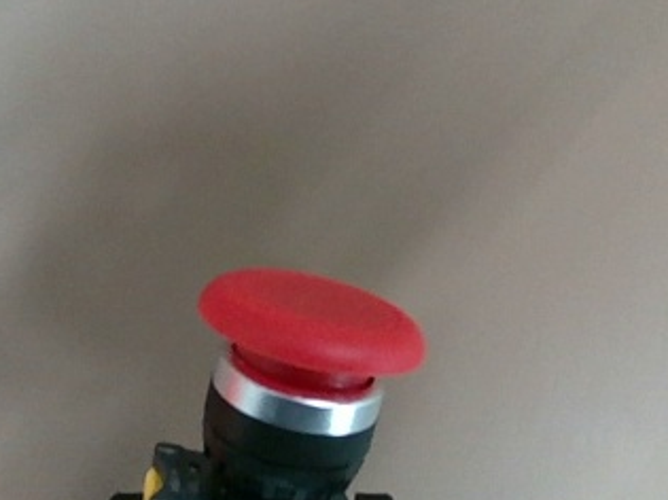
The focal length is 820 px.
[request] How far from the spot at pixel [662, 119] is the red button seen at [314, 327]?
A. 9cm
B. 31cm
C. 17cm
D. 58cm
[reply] C
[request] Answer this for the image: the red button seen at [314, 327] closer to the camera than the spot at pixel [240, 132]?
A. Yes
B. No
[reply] A
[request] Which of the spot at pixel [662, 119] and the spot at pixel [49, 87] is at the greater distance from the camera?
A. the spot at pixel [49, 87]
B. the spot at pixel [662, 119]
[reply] B
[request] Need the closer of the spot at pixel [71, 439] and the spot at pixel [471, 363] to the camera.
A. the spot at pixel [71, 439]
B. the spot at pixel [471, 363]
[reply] A
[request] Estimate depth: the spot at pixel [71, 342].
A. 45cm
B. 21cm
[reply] B
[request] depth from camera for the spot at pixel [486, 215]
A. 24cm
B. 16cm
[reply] A
